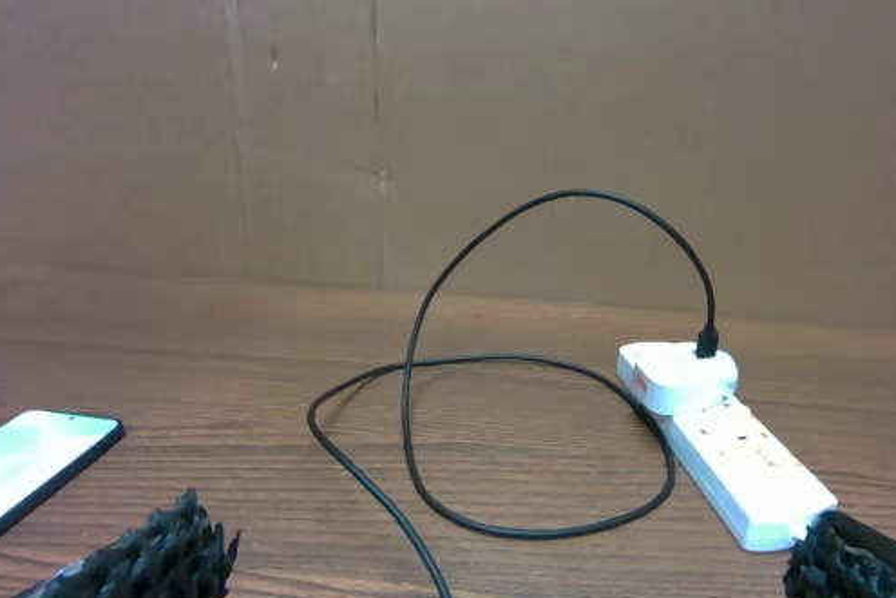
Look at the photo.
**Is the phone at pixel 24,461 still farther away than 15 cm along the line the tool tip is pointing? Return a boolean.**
True

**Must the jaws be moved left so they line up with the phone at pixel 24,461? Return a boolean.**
True

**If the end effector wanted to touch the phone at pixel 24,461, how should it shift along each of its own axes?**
Left by 30.5 cm, then down by 15.2 cm, then forward by 21.3 cm

